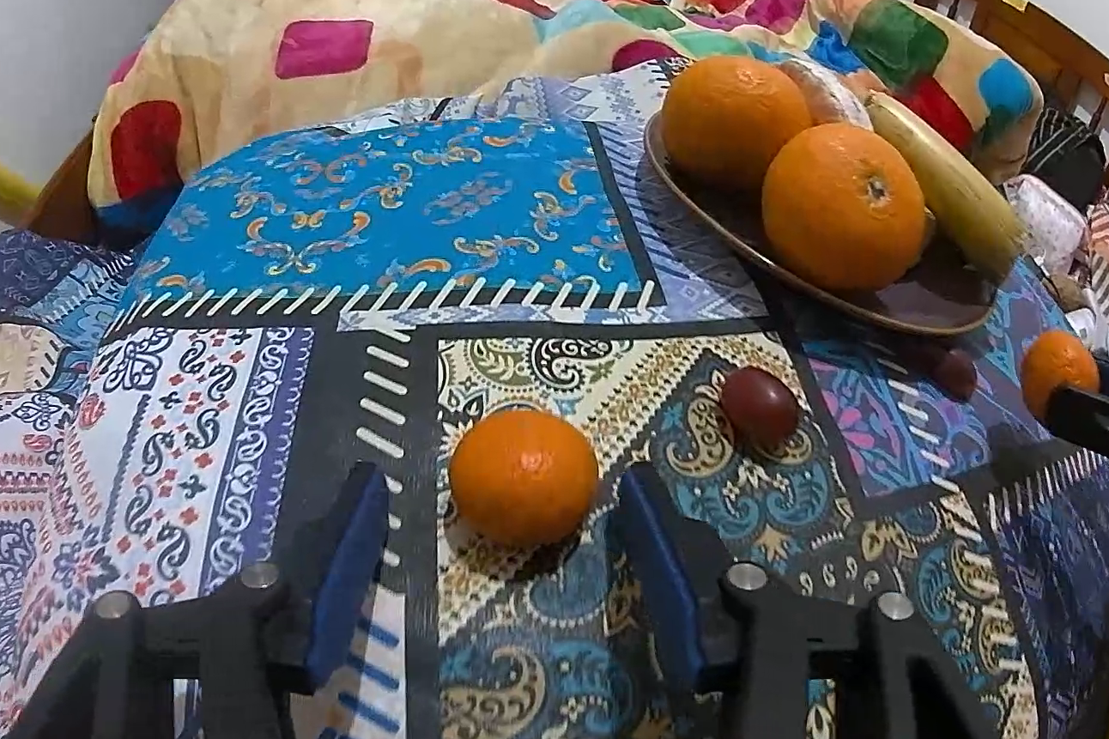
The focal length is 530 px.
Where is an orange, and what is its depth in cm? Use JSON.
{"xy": [525, 474], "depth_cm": 10.5}
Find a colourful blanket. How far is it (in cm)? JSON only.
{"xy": [296, 32], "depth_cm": 41.9}
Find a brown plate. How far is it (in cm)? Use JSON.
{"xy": [940, 299], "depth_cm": 17.5}
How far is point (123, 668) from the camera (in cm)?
4.8
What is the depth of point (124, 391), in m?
0.138
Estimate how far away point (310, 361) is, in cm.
15.3
